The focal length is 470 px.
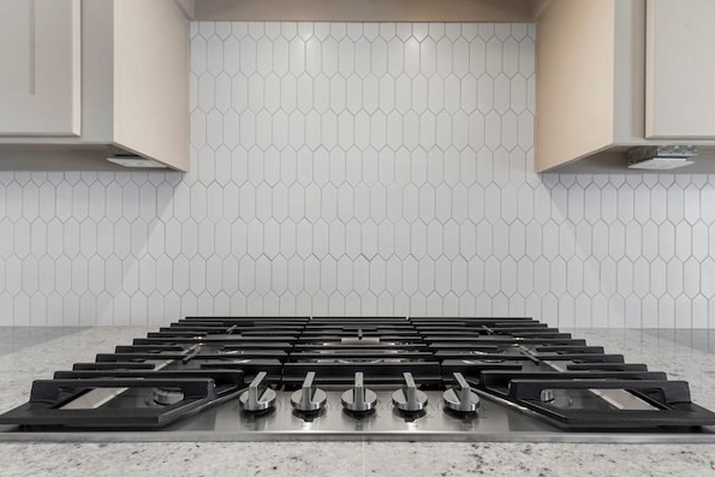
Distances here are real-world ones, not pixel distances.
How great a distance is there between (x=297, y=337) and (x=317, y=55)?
782 mm

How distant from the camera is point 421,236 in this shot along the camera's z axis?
1315mm

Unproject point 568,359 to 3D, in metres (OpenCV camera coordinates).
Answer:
(0.37, 0.21, 0.82)

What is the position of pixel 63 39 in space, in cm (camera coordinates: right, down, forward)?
(-55, -37, 89)

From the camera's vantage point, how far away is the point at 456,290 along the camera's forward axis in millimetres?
1311

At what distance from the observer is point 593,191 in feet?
4.26

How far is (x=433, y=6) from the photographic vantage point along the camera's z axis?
1288 mm

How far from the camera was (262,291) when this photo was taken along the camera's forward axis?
131 cm

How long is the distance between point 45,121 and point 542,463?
100 cm

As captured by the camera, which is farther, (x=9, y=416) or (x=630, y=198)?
(x=630, y=198)

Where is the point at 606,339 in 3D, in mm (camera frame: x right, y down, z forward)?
(622, 253, 1170)

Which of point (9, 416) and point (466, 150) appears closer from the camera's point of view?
point (9, 416)

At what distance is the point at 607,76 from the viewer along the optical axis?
3.02 feet

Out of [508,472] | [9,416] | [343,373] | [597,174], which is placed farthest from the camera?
[597,174]

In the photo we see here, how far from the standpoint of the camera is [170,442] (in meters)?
0.56

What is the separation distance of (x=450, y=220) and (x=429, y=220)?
0.19 ft

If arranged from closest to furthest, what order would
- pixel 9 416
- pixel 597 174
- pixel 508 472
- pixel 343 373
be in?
pixel 508 472 < pixel 9 416 < pixel 343 373 < pixel 597 174

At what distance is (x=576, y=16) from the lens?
3.47ft

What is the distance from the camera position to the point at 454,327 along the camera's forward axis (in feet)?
3.55

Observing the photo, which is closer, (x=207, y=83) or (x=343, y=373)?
(x=343, y=373)

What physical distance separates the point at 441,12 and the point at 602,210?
0.70 meters

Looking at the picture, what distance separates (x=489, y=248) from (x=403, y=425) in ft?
2.69

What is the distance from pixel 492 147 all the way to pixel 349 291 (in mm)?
567
